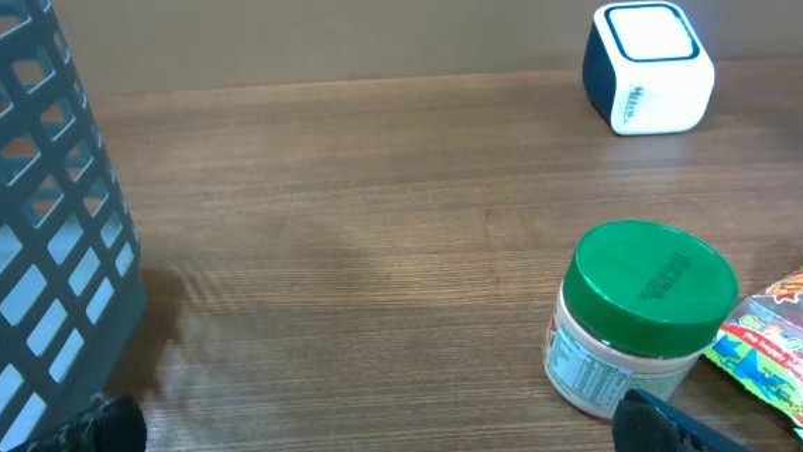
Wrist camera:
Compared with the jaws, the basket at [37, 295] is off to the left.
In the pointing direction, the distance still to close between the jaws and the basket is 10 cm.
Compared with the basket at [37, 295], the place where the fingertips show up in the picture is lower.
